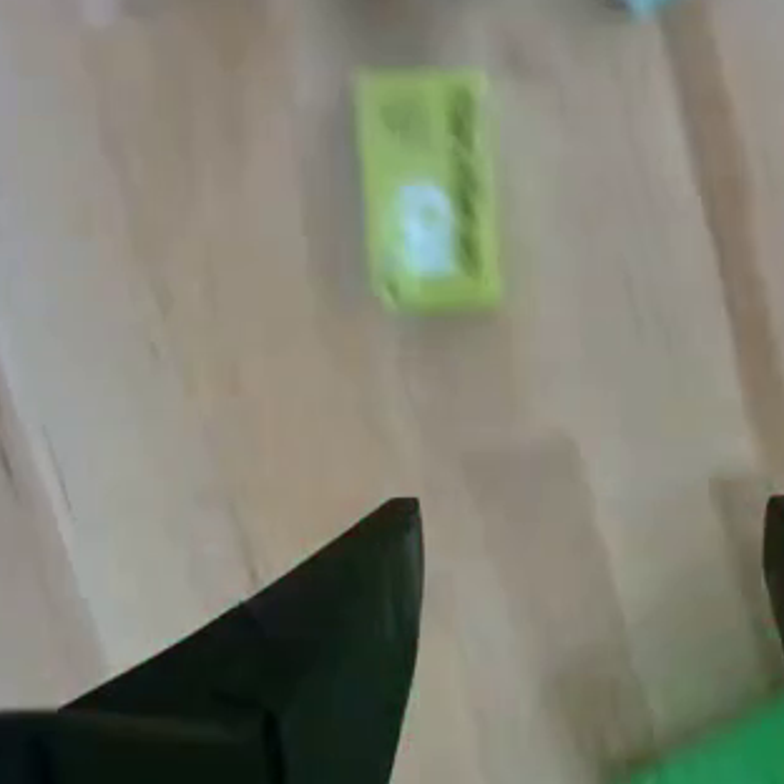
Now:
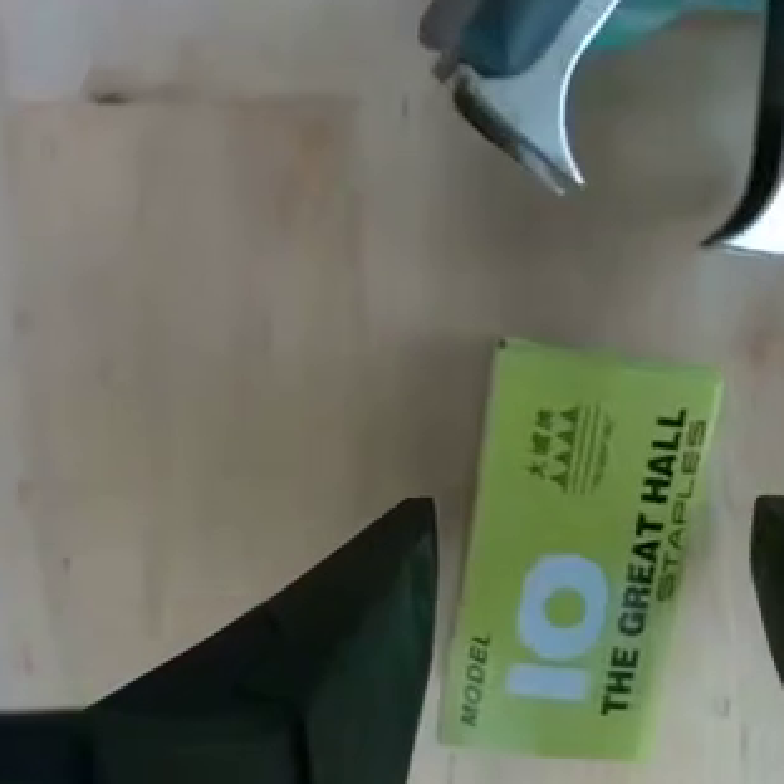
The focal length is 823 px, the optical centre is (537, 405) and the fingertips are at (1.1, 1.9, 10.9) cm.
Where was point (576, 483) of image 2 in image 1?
[415, 143]
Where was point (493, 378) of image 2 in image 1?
[358, 98]
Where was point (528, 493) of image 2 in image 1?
[389, 150]
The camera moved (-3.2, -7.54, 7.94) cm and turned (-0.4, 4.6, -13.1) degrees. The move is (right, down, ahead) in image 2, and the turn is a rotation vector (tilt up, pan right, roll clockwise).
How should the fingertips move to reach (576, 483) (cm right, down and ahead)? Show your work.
In image 1: (415, 143)
Lens distortion: small
With the camera's turn undone = (415, 143) rotated by (0.4, -4.6, 13.1) degrees = (411, 105)
Disparity in y = 105 - 483 = -378 px
Pixels from centre = 105 - 405 = -300 px
Depth = (focal length * move down - pixels from centre * move ahead) / disparity = (823 * (-7.54) - (-300) * 7.94) / (-378) = (-6205.42 - (-2382)) / (-378) = -3823.42 / (-378) = 10.1 cm
Right of the camera = (x - centre x) * depth / focal length = (576 - 537) * 10.1 / 823 = 0.5 cm
Down from the camera = (y - centre y) * depth / focal length = (483 - 405) * 10.1 / 823 = 1.0 cm
Offset = (right, down, depth) - fingertips = (0.5, 1.0, 10.1) - (1.1, 1.9, 10.9) = (-0.6, -0.9, -0.8) cm
If I closed now, would that point be between the fingertips? maybe
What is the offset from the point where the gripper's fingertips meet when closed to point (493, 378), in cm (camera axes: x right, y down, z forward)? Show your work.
In image 1: (358, 98)
Lens distortion: small
With the camera's turn undone = (358, 98) rotated by (0.4, -4.6, 13.1) degrees = (365, 45)
Disparity in y = 45 - 378 = -333 px
Pixels from centre = 45 - 405 = -360 px
Depth = (focal length * move down - pixels from centre * move ahead) / disparity = (823 * (-7.54) - (-360) * 7.94) / (-333) = (-6205.42 - (-2858.4)) / (-333) = -3347.02 / (-333) = 10.1 cm
Right of the camera = (x - centre x) * depth / focal length = (493 - 537) * 10.1 / 823 = -0.5 cm
Down from the camera = (y - centre y) * depth / focal length = (378 - 405) * 10.1 / 823 = -0.3 cm
Offset = (right, down, depth) - fingertips = (-0.5, -0.3, 10.1) - (1.1, 1.9, 10.9) = (-1.6, -2.2, -0.8) cm
If I closed now, would that point be between the fingertips? no
